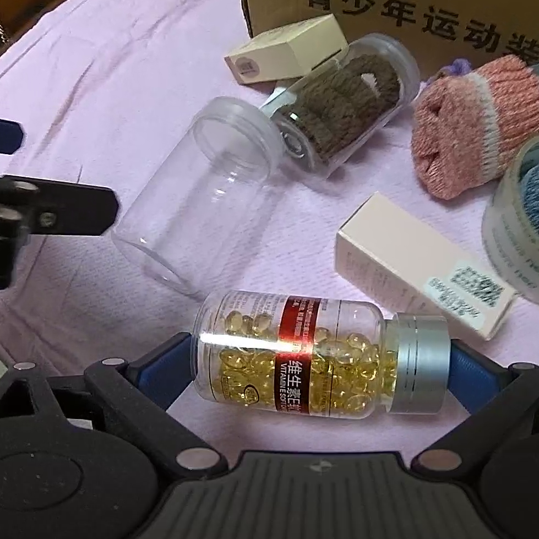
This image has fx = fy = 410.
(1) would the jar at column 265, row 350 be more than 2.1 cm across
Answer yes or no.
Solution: yes
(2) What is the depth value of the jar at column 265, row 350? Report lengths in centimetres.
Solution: around 12.2 cm
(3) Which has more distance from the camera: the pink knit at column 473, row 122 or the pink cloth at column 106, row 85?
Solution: the pink cloth
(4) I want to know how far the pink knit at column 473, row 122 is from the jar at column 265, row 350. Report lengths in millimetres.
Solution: around 143 mm
